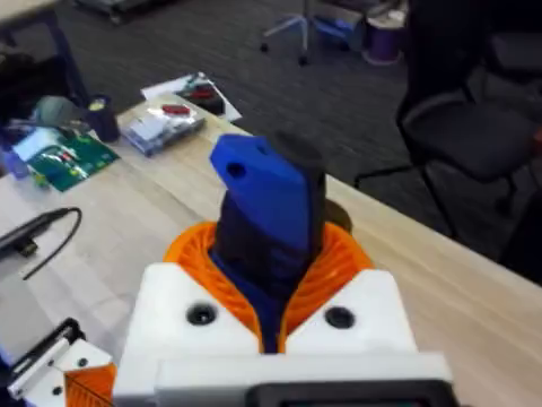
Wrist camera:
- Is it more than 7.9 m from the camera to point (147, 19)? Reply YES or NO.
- NO
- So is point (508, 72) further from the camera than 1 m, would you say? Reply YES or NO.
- YES
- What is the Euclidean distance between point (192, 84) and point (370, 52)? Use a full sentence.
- Taking depth into account, point (192, 84) and point (370, 52) are 1.81 m apart.
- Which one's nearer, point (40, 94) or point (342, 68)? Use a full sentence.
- In the comparison between point (40, 94) and point (342, 68), the closer to the camera is point (40, 94).
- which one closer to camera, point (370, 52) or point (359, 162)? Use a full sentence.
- The nearer to the camera, of point (370, 52) and point (359, 162), is point (359, 162).
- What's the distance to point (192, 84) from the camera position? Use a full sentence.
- Relative to the camera, point (192, 84) sits at a depth of 1.65 m.
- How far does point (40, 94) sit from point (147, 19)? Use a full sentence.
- Point (147, 19) and point (40, 94) sit about 1.78 m from each other.
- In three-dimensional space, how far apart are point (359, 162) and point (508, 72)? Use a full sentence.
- Point (508, 72) lies at a distance from point (359, 162) of about 0.84 m.
